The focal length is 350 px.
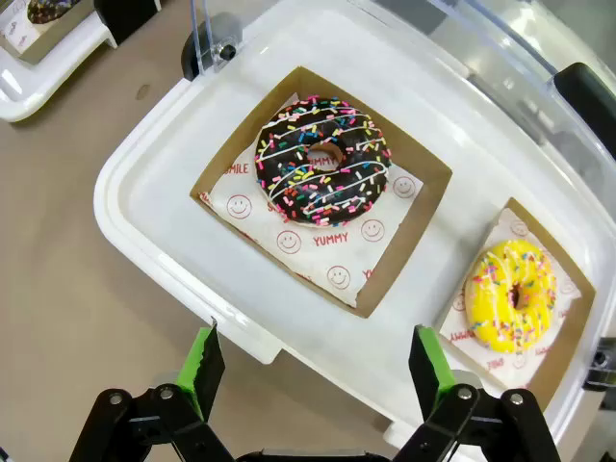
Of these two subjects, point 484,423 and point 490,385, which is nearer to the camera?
point 484,423

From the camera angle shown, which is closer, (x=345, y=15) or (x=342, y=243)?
(x=342, y=243)

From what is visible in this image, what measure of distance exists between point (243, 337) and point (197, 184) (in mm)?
103

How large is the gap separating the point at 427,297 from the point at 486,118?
0.182m

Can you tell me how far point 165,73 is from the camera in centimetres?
26.3

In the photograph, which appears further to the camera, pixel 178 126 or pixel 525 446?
pixel 178 126

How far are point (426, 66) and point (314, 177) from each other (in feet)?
0.579

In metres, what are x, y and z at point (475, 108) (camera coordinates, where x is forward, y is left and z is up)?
(0.289, -0.159, 0.124)

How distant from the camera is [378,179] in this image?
8.93 inches

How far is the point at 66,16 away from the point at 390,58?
1.067 feet

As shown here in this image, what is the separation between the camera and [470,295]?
238 mm

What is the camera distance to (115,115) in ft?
0.825

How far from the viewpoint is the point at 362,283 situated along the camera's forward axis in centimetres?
24.6

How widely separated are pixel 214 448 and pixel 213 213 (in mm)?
168

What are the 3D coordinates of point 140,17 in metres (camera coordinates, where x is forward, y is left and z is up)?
(0.257, 0.161, 0.211)

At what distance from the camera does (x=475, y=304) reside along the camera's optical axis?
0.764 feet

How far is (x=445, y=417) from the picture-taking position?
0.085 meters

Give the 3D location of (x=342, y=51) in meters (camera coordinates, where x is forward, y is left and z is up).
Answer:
(0.278, -0.030, 0.166)

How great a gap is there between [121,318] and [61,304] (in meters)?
0.057

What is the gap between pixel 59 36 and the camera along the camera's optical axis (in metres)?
0.242

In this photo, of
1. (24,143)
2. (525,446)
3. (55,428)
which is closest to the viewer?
(525,446)

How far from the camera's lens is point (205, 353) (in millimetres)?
126

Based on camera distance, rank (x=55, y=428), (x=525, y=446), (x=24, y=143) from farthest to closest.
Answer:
1. (x=24, y=143)
2. (x=55, y=428)
3. (x=525, y=446)
